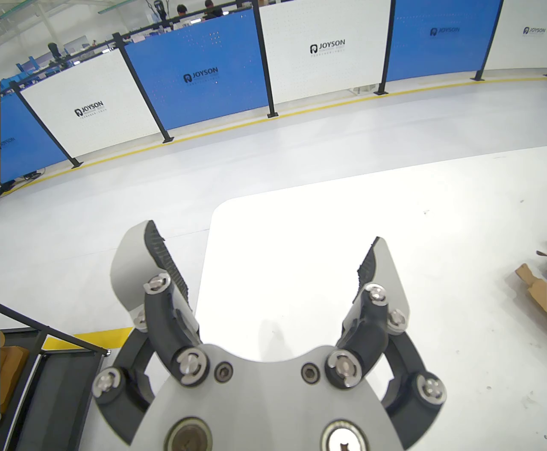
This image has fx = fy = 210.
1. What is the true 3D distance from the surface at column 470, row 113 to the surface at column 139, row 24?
4.11 meters
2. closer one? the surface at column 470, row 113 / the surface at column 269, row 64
The surface at column 470, row 113
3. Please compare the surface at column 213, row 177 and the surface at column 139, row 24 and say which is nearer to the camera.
The surface at column 213, row 177
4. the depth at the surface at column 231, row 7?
1.98 meters
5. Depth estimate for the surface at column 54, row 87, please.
1.99 meters
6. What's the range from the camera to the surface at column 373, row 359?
0.07 meters
